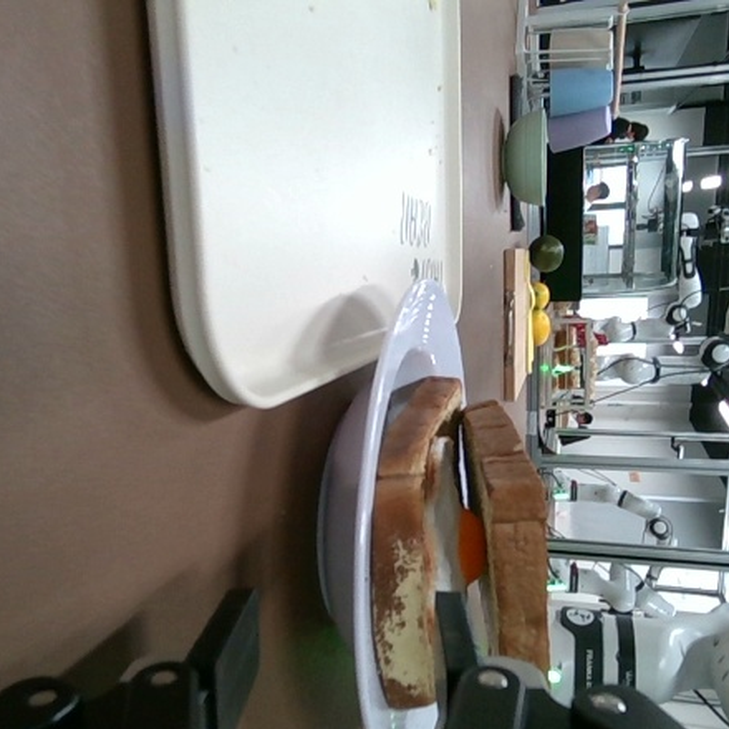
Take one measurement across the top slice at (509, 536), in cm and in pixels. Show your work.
Actual size ~ 2.0 cm
Endpoints: (487, 540), (546, 532)
Size in the image = sqrt((546 - 487)**2 + (540 - 532)**2) = 60 px
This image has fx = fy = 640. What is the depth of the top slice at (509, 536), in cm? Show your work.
Distance = focal length * actual size / size in the image = 640 * 2.0 / 60 = 21.3 cm
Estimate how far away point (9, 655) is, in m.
0.115
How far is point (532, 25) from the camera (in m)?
1.110
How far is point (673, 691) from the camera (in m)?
0.847
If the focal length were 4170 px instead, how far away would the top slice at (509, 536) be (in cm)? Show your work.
Distance = focal length * actual size / size in the image = 4170 * 2.0 / 60 = 139.0 cm
